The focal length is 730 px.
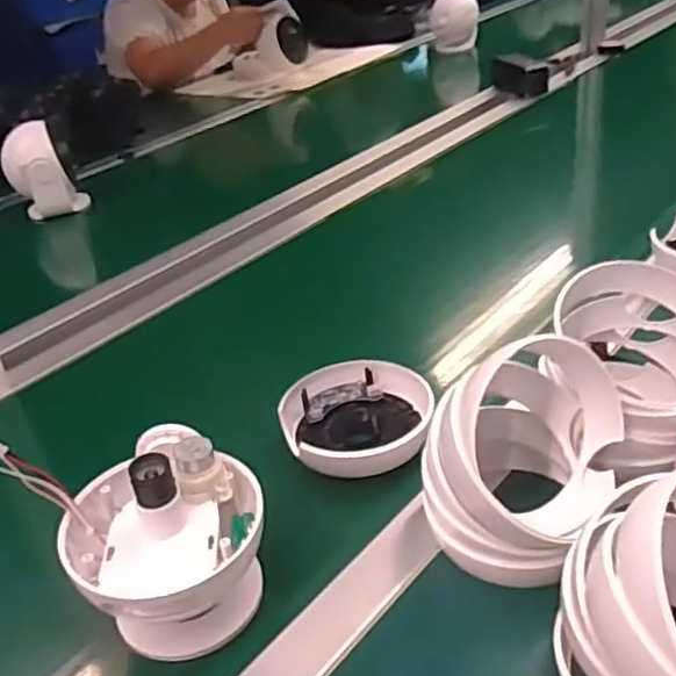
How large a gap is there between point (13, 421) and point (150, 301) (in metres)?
0.245

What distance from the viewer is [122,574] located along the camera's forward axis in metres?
0.407

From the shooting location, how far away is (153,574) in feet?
1.332

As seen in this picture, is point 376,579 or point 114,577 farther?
point 376,579

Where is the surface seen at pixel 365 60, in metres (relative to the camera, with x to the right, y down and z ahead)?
(0.072, -0.728, 1.915)

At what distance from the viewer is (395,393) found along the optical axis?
59.7cm

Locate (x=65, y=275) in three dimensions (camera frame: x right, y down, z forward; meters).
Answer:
(-0.447, -0.102, 1.191)

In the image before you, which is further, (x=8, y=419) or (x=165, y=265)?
(x=165, y=265)

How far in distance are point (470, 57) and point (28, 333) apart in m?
1.526

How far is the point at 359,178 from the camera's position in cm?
125.8

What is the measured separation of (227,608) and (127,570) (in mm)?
77

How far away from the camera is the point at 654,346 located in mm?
557

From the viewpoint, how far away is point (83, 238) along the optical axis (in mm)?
1197

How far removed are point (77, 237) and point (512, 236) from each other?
1068 mm

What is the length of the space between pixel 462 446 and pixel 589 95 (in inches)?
60.13

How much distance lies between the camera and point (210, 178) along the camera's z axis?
1.977 metres

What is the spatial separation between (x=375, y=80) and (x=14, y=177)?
1754mm

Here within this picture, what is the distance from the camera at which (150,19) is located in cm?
191.0

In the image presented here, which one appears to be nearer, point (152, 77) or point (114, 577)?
point (114, 577)

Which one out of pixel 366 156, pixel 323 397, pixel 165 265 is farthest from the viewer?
pixel 366 156

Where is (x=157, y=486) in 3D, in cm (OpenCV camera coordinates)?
(-10.3, 8.5, 41.4)

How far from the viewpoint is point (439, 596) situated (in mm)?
443

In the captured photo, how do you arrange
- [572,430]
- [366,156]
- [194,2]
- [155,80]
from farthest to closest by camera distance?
[194,2] → [155,80] → [366,156] → [572,430]
